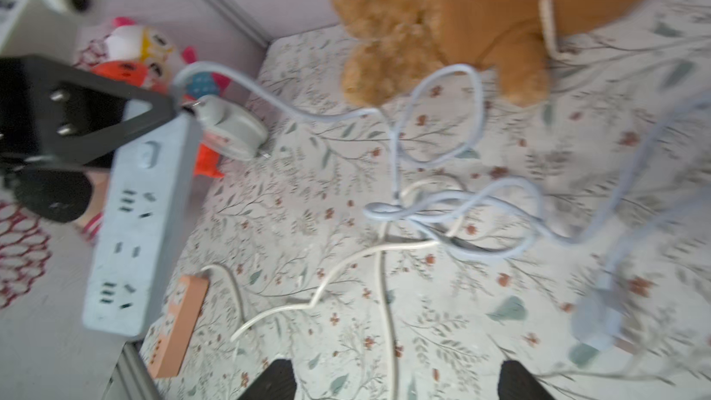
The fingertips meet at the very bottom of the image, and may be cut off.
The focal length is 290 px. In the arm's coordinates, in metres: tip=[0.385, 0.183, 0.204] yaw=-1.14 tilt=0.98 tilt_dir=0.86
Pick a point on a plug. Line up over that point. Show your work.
Plug: at (596, 318)
Going straight down, the gripper lands at: (515, 359)
Gap right in the picture ~ 0.064 m
Gap up in the picture ~ 0.029 m
Picture right, in the arm's axes = (cos(yaw), sin(yaw)) = (cos(-1.14), sin(-1.14)) = (0.418, -0.909)
Picture up, in the arm's axes = (-sin(yaw), cos(yaw)) = (0.909, 0.418)
Move = gap right * picture right + gap up * picture up = 0.064 * (0.418, -0.909) + 0.029 * (0.909, 0.418) = (0.053, -0.046) m
Target = tip + move = (0.385, 0.183) + (0.053, -0.046) = (0.438, 0.137) m
Distance to move = sqrt(0.053**2 + (-0.046)**2) = 0.070 m
Lined up before the move (within 0.02 m)? 0.070 >= 0.02, so no
